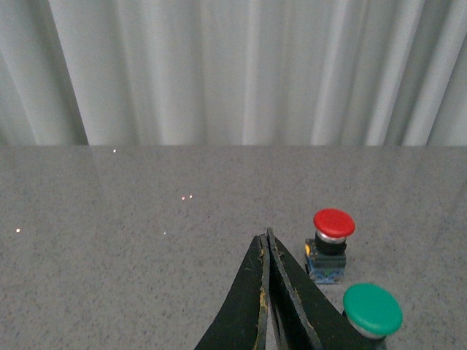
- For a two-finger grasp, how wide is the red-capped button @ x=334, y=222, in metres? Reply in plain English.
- The real width of the red-capped button @ x=334, y=222 is roughly 0.037 metres.
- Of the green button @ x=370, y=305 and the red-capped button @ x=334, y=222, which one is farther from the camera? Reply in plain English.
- Of the red-capped button @ x=334, y=222 and the green button @ x=370, y=305, the one farther from the camera is the red-capped button.
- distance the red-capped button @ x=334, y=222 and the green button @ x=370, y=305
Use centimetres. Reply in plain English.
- The 3D distance between the red-capped button @ x=334, y=222 and the green button @ x=370, y=305 comes to 8.9 centimetres.
